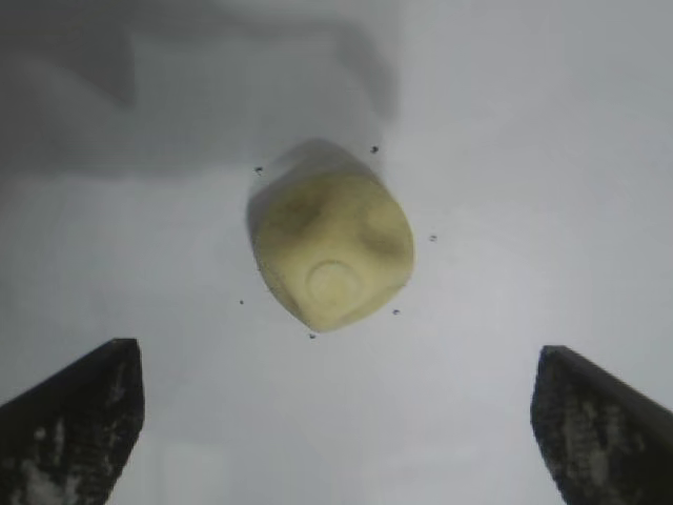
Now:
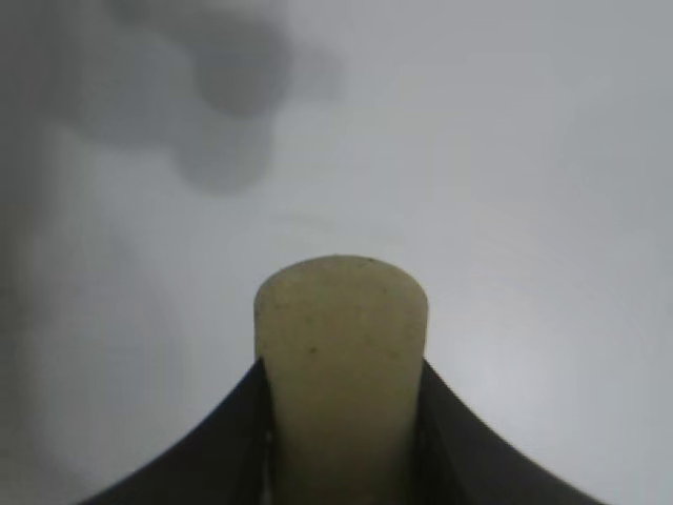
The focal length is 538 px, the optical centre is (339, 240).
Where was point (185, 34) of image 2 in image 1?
out of view
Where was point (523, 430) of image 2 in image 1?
[542, 233]
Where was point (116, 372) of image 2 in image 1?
[6, 164]
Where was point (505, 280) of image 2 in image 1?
[526, 21]
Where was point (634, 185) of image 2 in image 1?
out of view
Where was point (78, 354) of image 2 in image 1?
out of view
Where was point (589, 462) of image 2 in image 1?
[626, 272]
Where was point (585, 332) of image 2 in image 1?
[631, 97]
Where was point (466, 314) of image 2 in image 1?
[471, 73]
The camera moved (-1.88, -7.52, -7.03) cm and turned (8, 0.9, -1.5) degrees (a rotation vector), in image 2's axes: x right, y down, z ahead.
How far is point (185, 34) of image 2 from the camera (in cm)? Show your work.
Match in image 1: out of view, so can't triangulate
Depth: about 27.4 cm
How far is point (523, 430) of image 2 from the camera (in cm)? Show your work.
Match in image 1: (542, 233)
Lens distortion: small
With the camera's turn undone = (542, 233) rotated by (-8, -0.9, 1.5) degrees = (533, 314)
Disparity in y = 314 - 430 = -116 px
Pixels from centre = 314 - 240 = 74 px
Depth = (focal length * move down - pixels from centre * move ahead) / disparity = (538 * (-7.52) - 74 * (-7.03)) / (-116) = (-4045.76 - (-520.22)) / (-116) = -3525.54 / (-116) = 30.4 cm
